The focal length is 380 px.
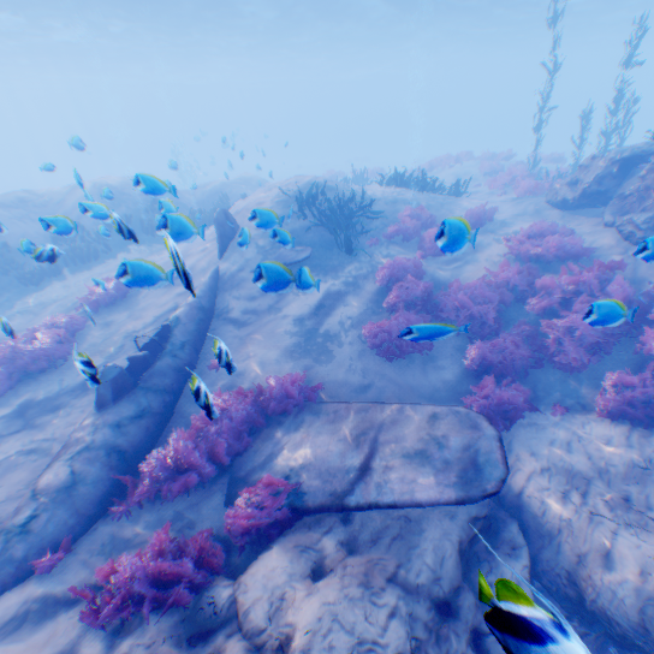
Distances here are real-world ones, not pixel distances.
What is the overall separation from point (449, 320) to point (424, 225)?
509 centimetres

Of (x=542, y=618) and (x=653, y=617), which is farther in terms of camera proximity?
(x=653, y=617)

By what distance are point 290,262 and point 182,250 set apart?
189 inches

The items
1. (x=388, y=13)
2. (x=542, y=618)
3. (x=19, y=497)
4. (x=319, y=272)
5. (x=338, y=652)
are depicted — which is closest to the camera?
(x=542, y=618)

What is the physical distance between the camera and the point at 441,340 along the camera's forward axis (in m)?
9.13

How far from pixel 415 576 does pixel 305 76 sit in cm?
8654

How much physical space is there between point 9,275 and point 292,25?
3460cm

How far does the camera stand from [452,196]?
17.1 meters

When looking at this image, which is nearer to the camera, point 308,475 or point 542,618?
point 542,618

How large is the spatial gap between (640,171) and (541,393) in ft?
26.9

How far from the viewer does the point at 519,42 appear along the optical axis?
50308 millimetres

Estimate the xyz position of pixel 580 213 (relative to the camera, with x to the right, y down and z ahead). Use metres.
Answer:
(8.85, -3.93, 13.22)

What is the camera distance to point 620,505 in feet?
19.6

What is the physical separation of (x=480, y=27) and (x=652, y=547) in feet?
164

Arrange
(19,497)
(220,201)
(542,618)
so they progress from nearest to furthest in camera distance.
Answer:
1. (542,618)
2. (19,497)
3. (220,201)

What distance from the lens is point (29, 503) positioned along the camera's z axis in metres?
5.69

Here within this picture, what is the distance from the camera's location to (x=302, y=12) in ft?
107

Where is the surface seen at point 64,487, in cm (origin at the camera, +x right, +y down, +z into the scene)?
(-394, 244, 588)

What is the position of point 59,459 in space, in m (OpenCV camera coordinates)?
(-4.23, 2.13, 6.24)

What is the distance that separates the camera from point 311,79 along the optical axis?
81.9m

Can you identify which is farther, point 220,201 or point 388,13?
point 388,13

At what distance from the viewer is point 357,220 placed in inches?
489

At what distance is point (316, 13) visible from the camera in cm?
3328
